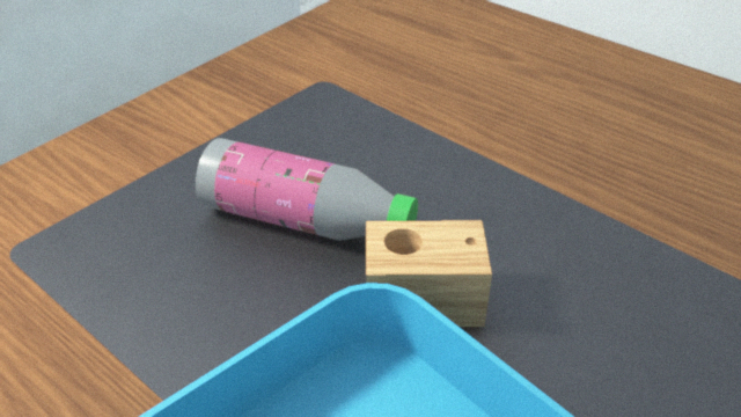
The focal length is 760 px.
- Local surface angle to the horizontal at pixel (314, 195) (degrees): 46°
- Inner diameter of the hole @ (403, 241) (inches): 1 in
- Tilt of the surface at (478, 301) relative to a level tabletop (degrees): 90°
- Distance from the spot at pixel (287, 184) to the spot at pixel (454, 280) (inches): 5 in
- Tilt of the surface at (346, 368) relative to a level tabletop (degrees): 0°
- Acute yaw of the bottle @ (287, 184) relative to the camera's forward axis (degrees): 70°
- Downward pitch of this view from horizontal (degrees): 40°
